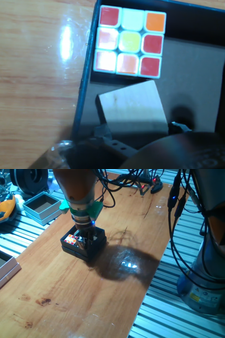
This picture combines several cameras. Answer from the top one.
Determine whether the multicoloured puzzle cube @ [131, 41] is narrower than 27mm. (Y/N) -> N.
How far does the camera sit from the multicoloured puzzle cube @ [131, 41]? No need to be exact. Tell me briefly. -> From where the picture was taken, the multicoloured puzzle cube @ [131, 41] is about 199mm away.
